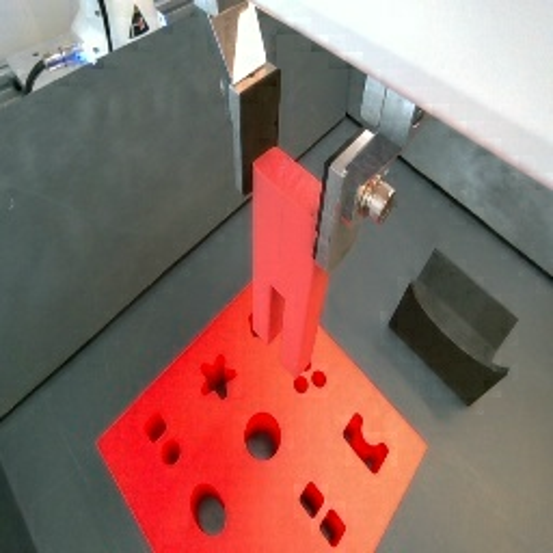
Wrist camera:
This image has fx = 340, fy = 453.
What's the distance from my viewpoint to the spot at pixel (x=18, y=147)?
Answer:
about 0.36 meters
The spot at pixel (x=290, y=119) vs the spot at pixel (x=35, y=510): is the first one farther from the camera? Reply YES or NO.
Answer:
YES
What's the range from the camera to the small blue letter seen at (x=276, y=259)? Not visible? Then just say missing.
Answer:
missing
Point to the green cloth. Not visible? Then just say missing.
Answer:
missing
